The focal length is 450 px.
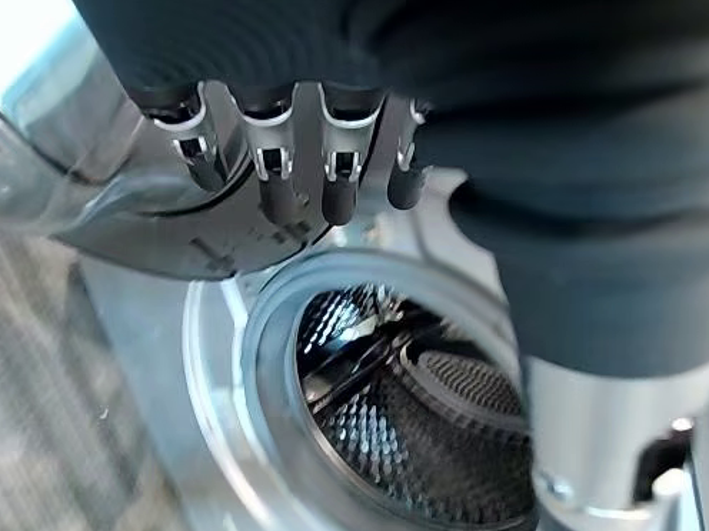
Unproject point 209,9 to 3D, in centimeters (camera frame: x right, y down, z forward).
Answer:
(-2.2, -3.9, 7.2)

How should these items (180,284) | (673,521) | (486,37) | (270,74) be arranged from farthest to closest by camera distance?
(180,284), (673,521), (270,74), (486,37)

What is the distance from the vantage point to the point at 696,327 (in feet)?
0.234

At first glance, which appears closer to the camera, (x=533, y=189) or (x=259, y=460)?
(x=533, y=189)

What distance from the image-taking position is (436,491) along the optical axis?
46.5 cm

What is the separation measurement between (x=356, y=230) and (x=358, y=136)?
218mm

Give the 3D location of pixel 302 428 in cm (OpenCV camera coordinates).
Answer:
(-6.1, 19.2, 50.3)

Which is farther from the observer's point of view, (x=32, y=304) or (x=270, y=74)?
(x=32, y=304)

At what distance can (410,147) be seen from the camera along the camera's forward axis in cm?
12.7

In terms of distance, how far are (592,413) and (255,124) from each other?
0.378 feet

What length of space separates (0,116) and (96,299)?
0.348 m

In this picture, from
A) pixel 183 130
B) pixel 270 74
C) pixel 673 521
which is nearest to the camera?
pixel 270 74

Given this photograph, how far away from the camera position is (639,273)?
0.067 m

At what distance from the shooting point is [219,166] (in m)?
0.164

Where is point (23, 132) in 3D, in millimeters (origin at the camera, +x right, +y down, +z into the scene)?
(-212, -85, 286)

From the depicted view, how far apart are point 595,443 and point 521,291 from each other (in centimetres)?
3.8

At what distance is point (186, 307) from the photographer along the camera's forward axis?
48.1cm

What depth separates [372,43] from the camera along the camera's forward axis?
68mm

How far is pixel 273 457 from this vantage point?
49.2cm

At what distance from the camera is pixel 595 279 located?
7.0 centimetres

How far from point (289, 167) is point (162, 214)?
0.250 meters

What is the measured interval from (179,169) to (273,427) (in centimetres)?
30.8

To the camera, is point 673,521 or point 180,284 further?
point 180,284
